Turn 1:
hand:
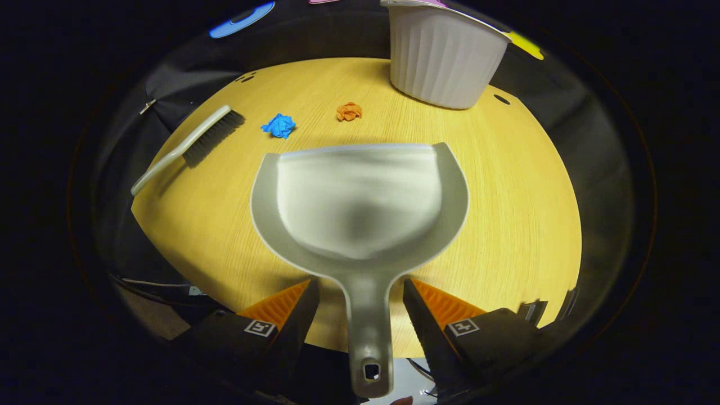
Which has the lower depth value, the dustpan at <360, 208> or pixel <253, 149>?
dustpan at <360, 208>
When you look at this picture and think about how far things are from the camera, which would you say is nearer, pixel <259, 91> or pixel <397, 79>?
pixel <397, 79>
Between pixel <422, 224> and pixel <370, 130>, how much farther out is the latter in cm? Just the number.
5.5
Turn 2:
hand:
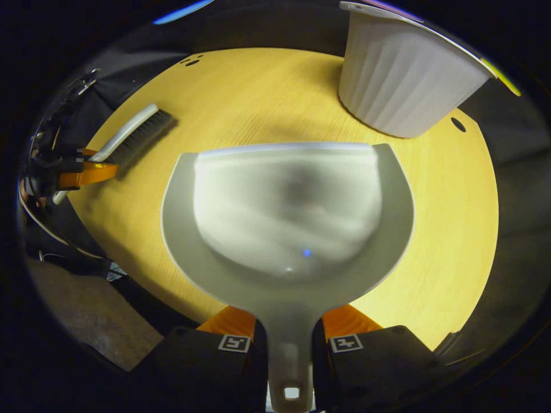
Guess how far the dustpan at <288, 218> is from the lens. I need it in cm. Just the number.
15.8
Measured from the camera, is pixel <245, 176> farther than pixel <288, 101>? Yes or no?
No.
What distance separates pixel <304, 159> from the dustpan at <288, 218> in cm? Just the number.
6.2
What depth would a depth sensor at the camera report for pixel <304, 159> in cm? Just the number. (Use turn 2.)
16.0
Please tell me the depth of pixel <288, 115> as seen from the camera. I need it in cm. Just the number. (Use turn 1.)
24.0
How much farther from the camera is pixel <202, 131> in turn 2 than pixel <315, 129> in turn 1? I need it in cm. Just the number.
4.3
